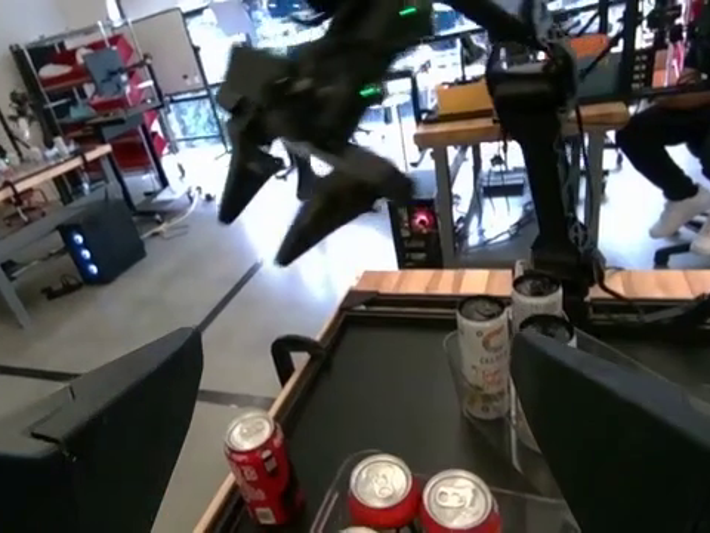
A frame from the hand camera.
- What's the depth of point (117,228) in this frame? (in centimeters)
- 304.2 cm
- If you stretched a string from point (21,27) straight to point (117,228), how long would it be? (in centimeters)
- 212.0 cm
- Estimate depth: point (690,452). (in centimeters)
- 6.6 cm
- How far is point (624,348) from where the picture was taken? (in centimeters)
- 70.2 cm
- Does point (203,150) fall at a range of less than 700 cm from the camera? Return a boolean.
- True
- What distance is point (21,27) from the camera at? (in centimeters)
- 364.3 cm
